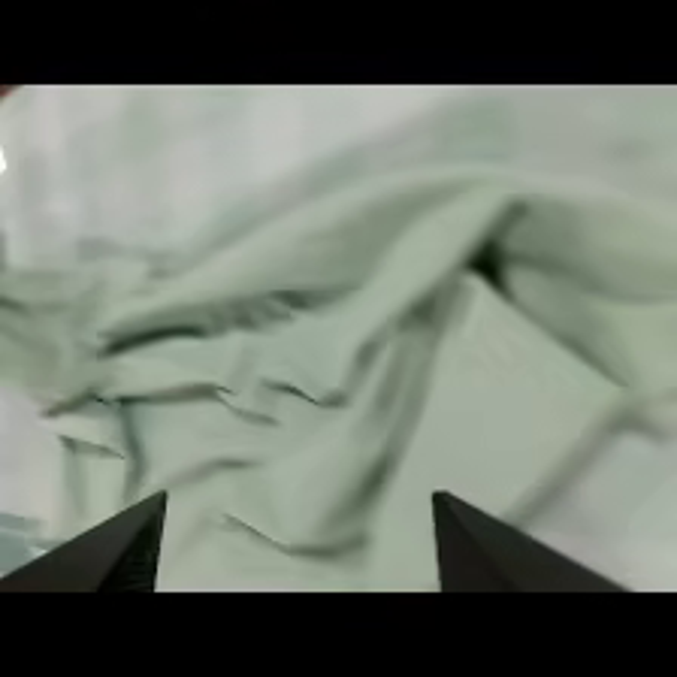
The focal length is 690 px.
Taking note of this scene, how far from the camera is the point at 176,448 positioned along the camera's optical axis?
1.537ft

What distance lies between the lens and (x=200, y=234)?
435mm

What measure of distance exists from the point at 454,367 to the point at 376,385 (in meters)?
0.044

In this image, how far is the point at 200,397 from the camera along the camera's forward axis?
1.478ft

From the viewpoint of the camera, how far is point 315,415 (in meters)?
0.387

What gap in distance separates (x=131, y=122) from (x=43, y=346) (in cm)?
19.4

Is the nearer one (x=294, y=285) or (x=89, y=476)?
(x=294, y=285)

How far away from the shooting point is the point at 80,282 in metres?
0.522

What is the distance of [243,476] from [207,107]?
0.226 meters

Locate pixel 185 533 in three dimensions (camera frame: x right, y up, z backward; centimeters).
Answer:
(-7.2, -10.5, -46.2)

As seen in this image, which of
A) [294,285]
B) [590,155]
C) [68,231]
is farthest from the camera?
[68,231]

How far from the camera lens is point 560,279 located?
0.296m

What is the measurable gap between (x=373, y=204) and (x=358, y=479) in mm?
142

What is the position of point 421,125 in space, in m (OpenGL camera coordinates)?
(0.060, 0.118, -0.327)

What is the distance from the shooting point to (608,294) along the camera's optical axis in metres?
0.283

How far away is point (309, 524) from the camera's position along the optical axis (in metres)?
0.386

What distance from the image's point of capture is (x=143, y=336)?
18.93 inches

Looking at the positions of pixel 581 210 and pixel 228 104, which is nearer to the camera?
pixel 581 210

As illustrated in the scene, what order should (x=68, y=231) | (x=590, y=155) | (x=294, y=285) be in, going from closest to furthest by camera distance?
(x=590, y=155)
(x=294, y=285)
(x=68, y=231)

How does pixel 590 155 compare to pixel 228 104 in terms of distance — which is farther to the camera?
pixel 228 104

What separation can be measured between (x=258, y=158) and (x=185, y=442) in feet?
0.619

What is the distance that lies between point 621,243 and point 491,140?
74 millimetres

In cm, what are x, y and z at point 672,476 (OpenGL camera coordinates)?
(14.8, -3.9, -27.2)
